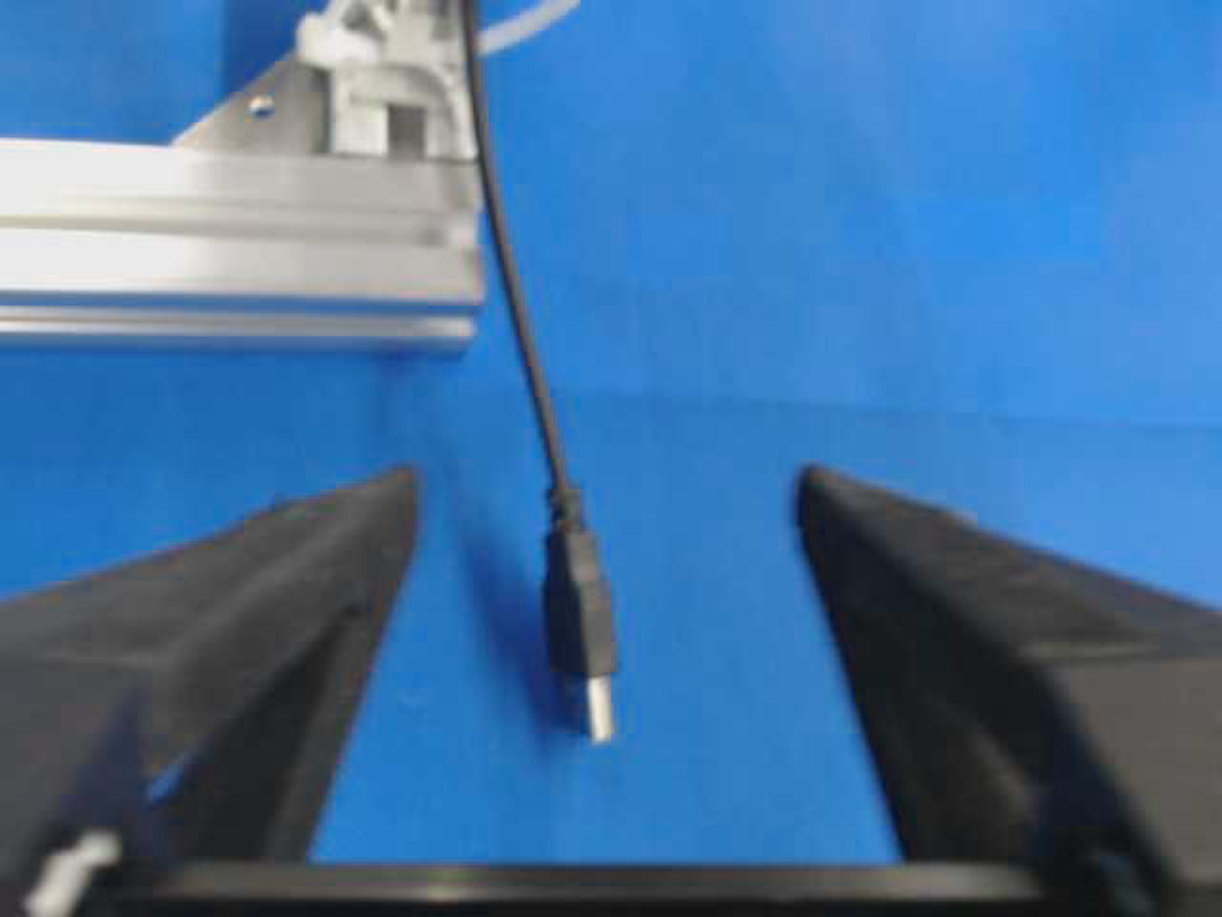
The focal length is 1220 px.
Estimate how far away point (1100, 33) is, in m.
0.32
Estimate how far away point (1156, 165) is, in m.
0.31
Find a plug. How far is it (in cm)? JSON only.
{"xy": [579, 610], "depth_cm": 21.1}
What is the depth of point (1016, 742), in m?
0.09
